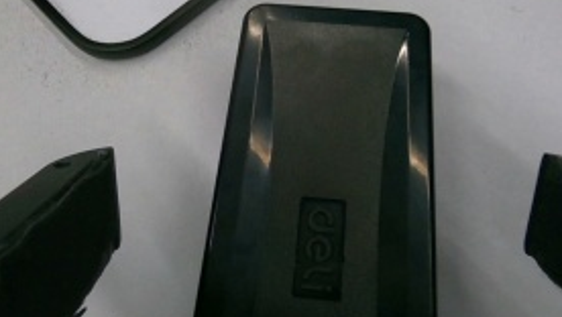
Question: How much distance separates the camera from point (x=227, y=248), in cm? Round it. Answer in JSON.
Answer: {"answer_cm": 10}

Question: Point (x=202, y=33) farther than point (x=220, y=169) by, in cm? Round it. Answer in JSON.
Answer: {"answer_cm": 4}

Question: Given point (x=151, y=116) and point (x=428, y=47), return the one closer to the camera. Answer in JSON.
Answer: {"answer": "point (x=428, y=47)"}

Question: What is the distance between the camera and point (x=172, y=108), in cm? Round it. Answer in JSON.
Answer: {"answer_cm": 13}

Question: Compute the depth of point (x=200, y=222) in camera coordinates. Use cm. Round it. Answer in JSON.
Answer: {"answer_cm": 12}

